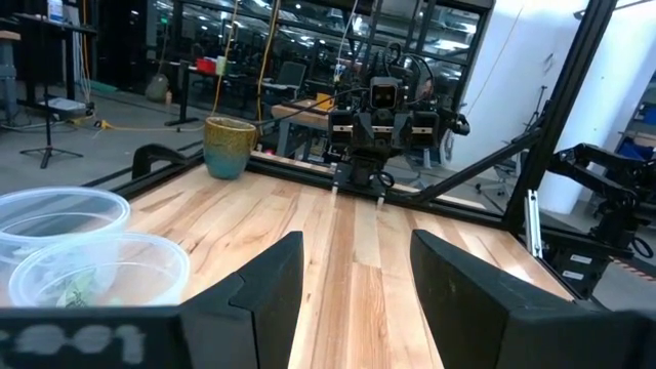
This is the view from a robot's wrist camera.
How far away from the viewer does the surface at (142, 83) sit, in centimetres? Roughly 442.0 centimetres from the viewpoint.
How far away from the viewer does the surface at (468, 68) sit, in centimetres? Roughly 344.1 centimetres from the viewpoint.
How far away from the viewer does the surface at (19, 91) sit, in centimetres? Roughly 313.6 centimetres from the viewpoint.
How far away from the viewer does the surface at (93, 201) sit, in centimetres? Roughly 33.3 centimetres from the viewpoint.
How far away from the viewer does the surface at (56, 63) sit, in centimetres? Roughly 329.6 centimetres from the viewpoint.
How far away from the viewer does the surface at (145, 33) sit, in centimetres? Roughly 423.3 centimetres from the viewpoint.
